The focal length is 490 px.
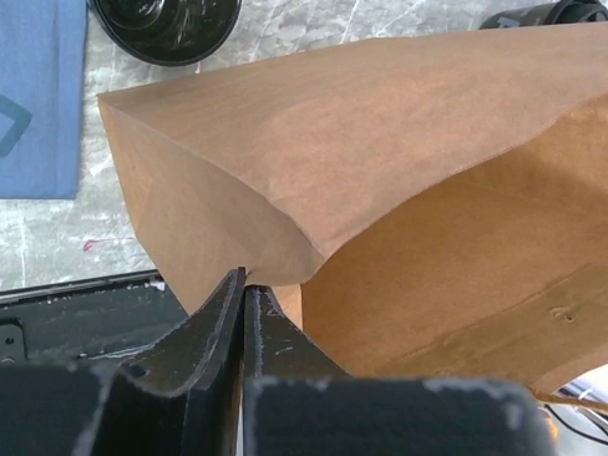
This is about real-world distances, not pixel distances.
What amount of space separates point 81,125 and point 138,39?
7.7 centimetres

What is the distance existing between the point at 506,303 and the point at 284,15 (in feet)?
0.956

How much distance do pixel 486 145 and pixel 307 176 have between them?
0.052 meters

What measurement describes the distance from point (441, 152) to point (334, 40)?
0.340 meters

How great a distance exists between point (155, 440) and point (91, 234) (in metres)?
0.376

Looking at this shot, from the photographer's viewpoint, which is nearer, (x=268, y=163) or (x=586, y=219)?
(x=268, y=163)

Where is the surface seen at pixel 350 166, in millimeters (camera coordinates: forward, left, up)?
(139, -13, 17)

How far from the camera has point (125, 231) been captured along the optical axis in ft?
1.315

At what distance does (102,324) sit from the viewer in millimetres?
414

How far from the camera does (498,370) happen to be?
23.1 centimetres

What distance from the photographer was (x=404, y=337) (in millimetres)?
256

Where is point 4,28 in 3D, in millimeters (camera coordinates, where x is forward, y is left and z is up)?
(305, 199, 133)

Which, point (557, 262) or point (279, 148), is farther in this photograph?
point (557, 262)

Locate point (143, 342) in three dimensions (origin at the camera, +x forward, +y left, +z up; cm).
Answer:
(44.1, 14.8, -10.5)

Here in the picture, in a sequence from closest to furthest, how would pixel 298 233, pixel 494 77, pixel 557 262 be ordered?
1. pixel 298 233
2. pixel 494 77
3. pixel 557 262

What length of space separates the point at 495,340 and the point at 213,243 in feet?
0.501

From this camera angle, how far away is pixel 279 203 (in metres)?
0.128

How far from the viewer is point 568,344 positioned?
0.241m

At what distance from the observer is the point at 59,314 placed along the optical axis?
39.2 centimetres

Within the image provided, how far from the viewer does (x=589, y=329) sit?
247 millimetres

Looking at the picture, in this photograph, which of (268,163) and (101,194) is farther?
(101,194)

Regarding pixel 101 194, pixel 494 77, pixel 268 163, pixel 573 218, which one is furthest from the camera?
pixel 101 194

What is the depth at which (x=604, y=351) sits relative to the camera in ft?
0.767
